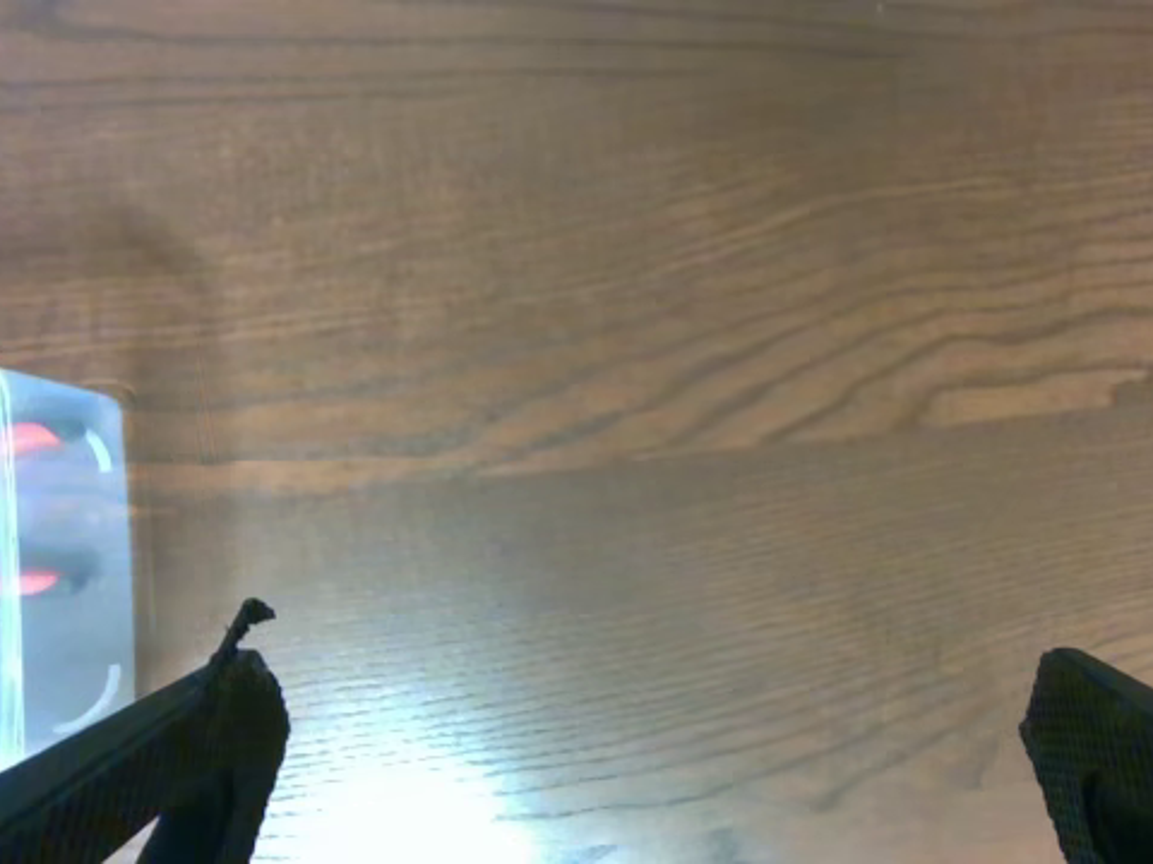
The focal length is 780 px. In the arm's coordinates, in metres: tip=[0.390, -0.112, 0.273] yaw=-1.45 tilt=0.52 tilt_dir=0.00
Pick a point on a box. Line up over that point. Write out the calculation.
Box: pixel (8, 457)
Spot straight below the gripper: (610, 554)
Offset right in the image ≈ -0.217 m
Offset up in the image ≈ 0.038 m
Image right, in the arm's axes = (cos(yaw), sin(yaw)) = (cos(-1.45), sin(-1.45)) = (0.121, -0.993)
Image up, in the arm's axes = (-sin(yaw), cos(yaw)) = (0.993, 0.121)
Move = offset right × image right + offset up × image up = -0.217 × (0.121, -0.993) + 0.038 × (0.993, 0.121) = (0.011, 0.220) m
New position = tip + move = (0.390, -0.112) + (0.011, 0.220) = (0.401, 0.108) m
Length of the move = √(0.011² + 0.220²) = 0.220 m
Lined up to begin with (within 0.02 m)? 0.220 ≥ 0.02, so no
